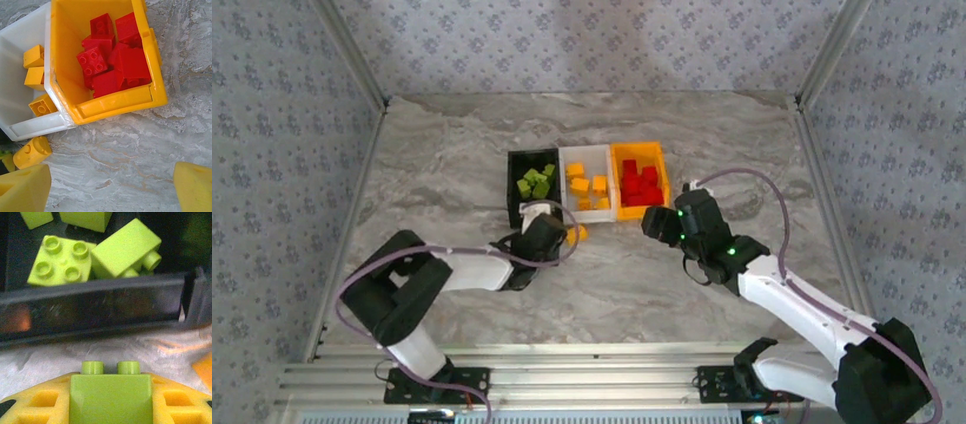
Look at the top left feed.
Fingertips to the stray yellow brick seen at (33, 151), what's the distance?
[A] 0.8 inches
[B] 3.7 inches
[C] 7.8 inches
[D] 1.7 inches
C
